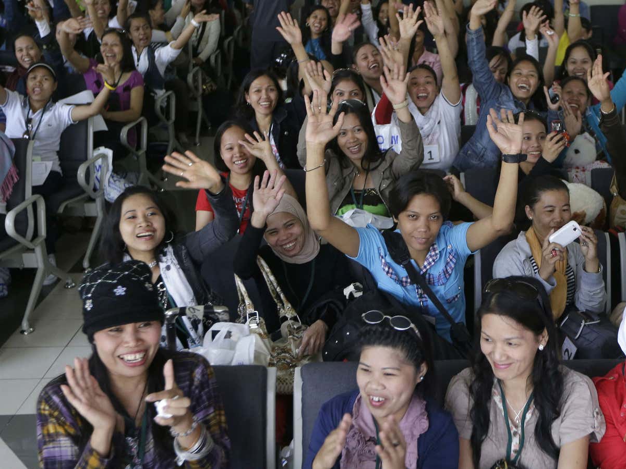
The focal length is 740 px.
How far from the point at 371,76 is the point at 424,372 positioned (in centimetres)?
308

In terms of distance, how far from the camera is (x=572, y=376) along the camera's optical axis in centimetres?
194

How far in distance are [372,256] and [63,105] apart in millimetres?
2798

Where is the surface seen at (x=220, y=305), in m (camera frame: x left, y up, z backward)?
(0.32, -0.25, -2.61)

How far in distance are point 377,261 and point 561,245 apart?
0.63 meters

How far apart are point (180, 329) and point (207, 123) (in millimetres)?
4841

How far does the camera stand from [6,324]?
3913 mm

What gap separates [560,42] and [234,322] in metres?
4.41

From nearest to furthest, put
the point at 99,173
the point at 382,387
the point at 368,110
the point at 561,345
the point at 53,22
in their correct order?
the point at 382,387
the point at 561,345
the point at 368,110
the point at 99,173
the point at 53,22

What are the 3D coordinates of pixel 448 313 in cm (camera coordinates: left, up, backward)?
(-47, -27, -255)

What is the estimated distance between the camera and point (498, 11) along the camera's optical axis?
7.47 meters

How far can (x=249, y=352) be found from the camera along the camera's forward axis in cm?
223

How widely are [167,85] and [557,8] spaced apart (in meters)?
3.24

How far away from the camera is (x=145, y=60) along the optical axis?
19.5ft

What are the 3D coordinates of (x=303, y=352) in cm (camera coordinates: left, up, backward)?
(3, -39, -246)

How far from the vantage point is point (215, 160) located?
138 inches

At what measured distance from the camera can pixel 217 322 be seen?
2.44m

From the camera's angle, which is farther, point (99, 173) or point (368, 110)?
point (99, 173)

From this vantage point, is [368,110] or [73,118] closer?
[368,110]

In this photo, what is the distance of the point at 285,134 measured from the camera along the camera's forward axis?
4.12 m

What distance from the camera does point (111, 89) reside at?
4826 millimetres

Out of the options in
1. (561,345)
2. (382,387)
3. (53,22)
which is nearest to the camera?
(382,387)

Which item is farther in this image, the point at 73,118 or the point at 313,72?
the point at 73,118
